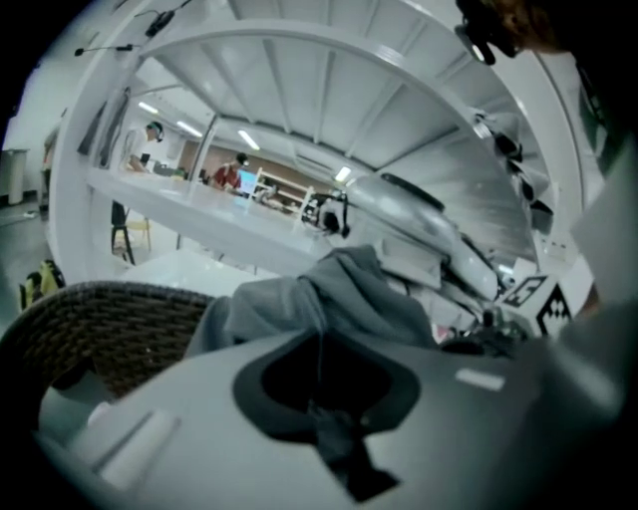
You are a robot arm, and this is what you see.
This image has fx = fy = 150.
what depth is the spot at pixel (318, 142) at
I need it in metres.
0.650 m
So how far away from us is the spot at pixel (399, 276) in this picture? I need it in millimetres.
236 mm
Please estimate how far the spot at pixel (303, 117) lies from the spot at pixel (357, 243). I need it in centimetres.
59.7 cm
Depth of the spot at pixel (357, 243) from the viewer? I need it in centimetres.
26.3 cm
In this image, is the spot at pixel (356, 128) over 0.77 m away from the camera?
No
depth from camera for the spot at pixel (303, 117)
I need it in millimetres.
477 mm
